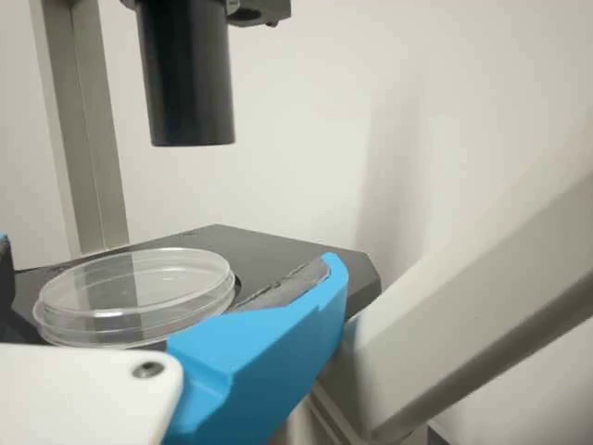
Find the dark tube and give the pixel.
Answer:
[186, 75]

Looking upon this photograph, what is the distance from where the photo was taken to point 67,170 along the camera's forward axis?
0.978 feet

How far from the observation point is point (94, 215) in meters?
0.316

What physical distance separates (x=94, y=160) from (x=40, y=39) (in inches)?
3.43

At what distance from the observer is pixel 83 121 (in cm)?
30.3

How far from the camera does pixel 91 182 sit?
1.021 ft

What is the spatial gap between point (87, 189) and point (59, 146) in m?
0.036

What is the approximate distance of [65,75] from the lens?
0.950ft

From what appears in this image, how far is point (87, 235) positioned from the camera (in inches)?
12.35

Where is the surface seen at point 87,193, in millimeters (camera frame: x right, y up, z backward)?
(-156, 23, -310)

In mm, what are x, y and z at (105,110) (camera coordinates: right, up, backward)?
(-145, 87, -315)

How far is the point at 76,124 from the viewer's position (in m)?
0.300

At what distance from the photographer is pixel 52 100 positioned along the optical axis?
0.289 metres
